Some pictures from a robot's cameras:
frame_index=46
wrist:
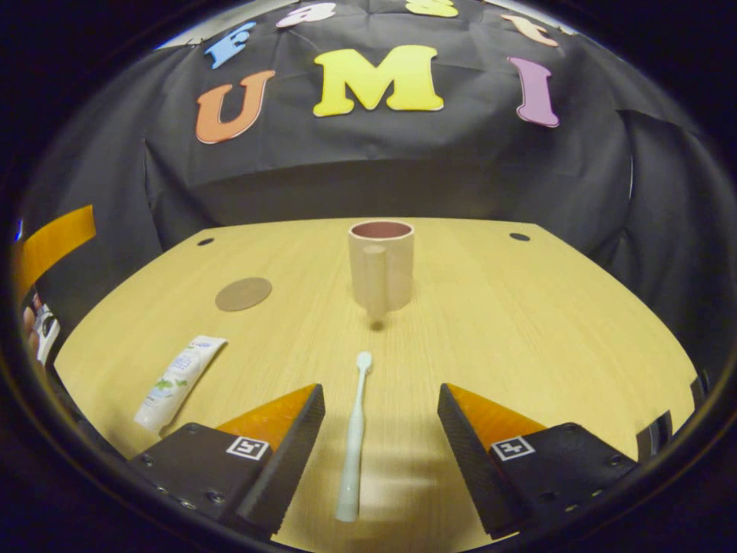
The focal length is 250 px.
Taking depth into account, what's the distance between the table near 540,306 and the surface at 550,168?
Estimated: 0.569 m.
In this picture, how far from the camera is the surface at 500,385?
The camera is 0.179 m from the surface at 500,385.
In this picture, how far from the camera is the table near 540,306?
The table near 540,306 sits about 0.276 m away.
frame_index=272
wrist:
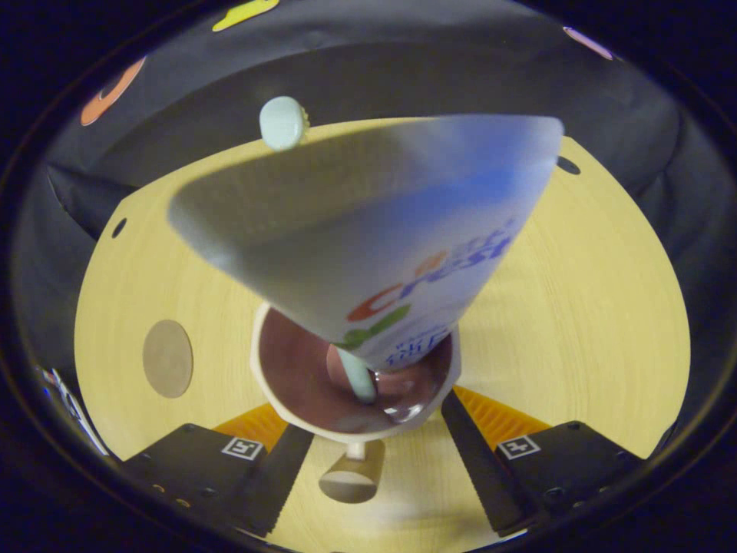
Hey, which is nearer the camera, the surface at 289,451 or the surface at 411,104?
Pretty sure it's the surface at 289,451.
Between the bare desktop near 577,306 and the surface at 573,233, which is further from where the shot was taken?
The surface at 573,233 lies farther out.
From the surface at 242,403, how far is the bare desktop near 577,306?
About 0.309 m apart.
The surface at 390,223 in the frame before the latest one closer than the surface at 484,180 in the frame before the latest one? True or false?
true
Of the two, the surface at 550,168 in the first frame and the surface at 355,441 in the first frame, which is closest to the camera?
I'd say the surface at 355,441 in the first frame.
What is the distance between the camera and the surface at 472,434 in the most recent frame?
The surface at 472,434 in the most recent frame sits about 0.077 m away.
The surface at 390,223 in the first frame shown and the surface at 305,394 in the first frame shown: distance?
My estimate is 0.248 m.
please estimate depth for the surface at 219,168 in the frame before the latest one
Looks like 0.604 m.
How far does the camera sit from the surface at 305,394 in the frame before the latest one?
It's 0.126 m away.
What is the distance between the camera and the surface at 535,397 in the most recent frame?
Around 0.136 m.
